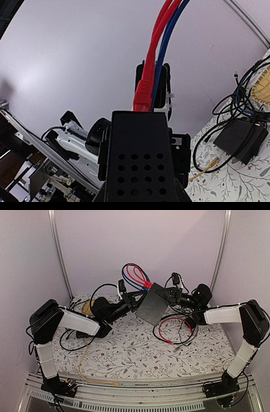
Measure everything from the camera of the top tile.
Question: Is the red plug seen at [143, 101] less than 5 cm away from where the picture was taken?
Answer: No.

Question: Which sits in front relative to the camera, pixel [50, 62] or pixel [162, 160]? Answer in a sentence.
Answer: It looks like pixel [162, 160] is nearer.

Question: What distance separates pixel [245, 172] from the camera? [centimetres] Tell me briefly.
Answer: Roughly 39.5 cm.

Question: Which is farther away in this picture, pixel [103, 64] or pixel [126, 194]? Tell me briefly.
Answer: Looks like pixel [103, 64].

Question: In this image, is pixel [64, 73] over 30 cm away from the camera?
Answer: Yes.

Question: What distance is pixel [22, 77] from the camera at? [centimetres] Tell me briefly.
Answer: About 78.7 cm.

